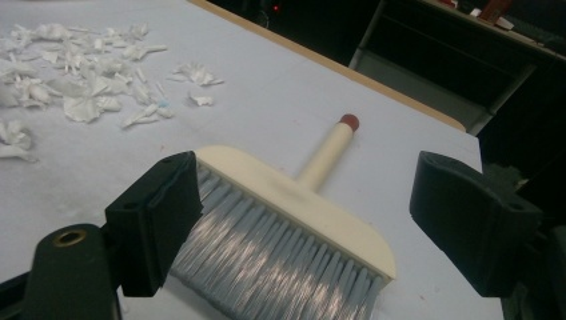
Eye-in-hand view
(1) depth from camera for the brush bristles seen at x=280, y=260
Tell me briefly.
Solution: It's roughly 17.7 centimeters from the lens.
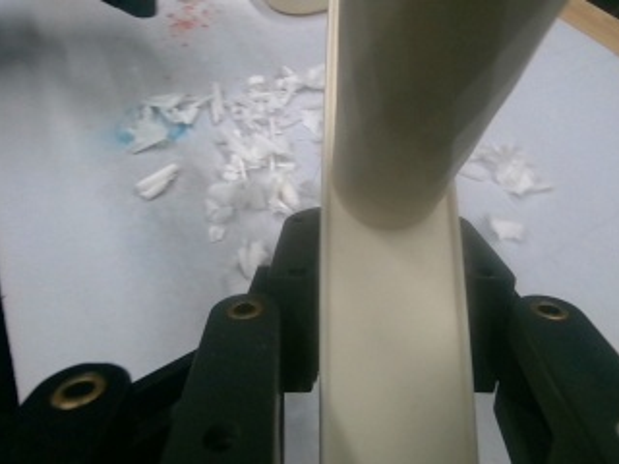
(2) depth from camera for point x=341, y=372
Tell me briefly.
Solution: It's roughly 7.2 centimeters from the lens.
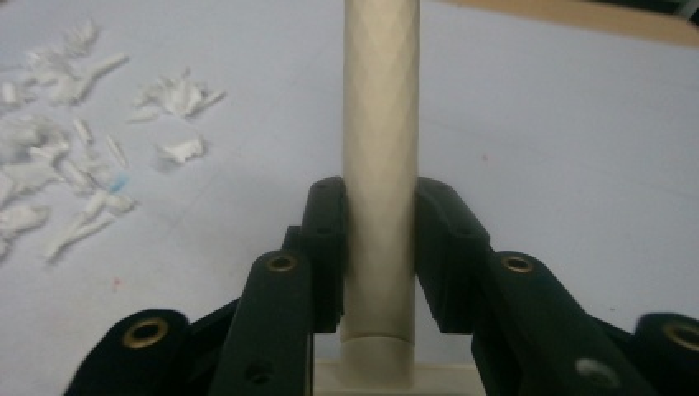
(3) depth from camera for point x=119, y=165
Tell me briefly.
Solution: It's roughly 20.6 centimeters from the lens.
